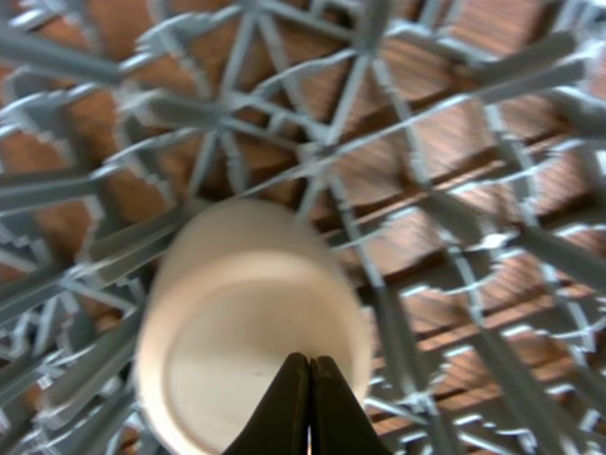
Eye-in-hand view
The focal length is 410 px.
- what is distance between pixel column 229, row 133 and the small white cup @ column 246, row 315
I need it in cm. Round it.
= 10
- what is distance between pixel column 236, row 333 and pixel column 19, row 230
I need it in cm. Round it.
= 15
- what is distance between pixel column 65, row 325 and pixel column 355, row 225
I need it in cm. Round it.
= 15
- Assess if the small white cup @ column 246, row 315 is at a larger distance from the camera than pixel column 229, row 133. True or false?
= false
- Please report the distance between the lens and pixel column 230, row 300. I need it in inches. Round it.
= 5
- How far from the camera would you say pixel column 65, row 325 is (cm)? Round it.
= 21
